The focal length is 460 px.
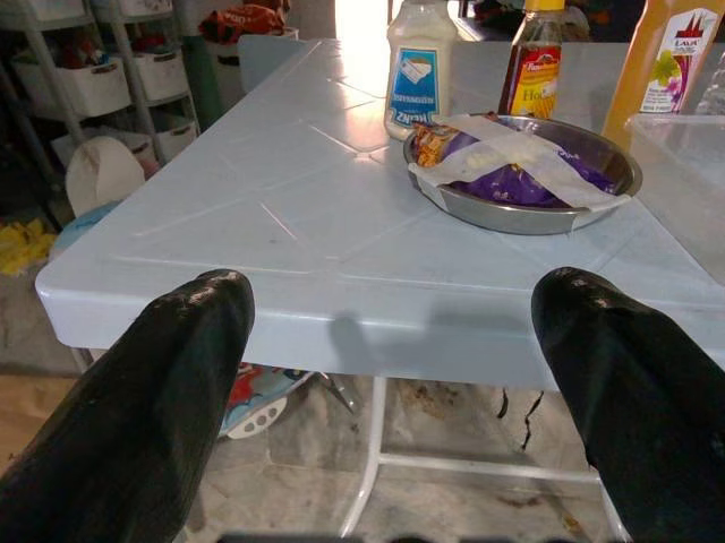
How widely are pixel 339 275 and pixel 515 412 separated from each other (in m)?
0.919

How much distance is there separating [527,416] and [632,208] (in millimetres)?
811

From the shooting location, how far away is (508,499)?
3.012 ft

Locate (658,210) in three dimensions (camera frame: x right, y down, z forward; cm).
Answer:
(20.3, -4.1, 31.9)

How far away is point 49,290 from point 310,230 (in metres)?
0.155

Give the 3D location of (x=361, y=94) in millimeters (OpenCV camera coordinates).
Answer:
(-7, -223, 582)

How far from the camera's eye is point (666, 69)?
0.359 meters

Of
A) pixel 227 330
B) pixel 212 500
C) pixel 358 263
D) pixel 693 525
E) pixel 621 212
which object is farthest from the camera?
pixel 212 500

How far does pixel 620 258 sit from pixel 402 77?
24.5 centimetres

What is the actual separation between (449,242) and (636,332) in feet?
0.748

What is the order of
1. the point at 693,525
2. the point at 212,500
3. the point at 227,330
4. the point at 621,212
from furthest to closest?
1. the point at 212,500
2. the point at 621,212
3. the point at 227,330
4. the point at 693,525

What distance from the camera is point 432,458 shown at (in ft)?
2.812

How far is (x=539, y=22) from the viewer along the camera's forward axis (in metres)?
0.388

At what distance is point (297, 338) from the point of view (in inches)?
9.68

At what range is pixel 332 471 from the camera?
95.1cm

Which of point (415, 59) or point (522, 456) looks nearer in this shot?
point (415, 59)

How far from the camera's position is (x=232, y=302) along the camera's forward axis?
9.1 cm

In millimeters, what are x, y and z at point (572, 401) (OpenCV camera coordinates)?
(39, 25, 86)

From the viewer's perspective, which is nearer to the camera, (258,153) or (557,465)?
(258,153)

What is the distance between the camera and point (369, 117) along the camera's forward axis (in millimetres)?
508

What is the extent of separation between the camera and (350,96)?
57.4cm

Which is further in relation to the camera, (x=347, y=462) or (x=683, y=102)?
(x=347, y=462)

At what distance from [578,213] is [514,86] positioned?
0.595 ft
